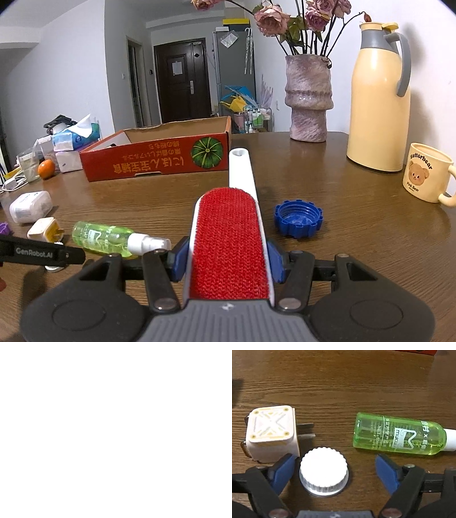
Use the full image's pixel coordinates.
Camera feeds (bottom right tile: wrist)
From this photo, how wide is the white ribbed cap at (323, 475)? 3.8 centimetres
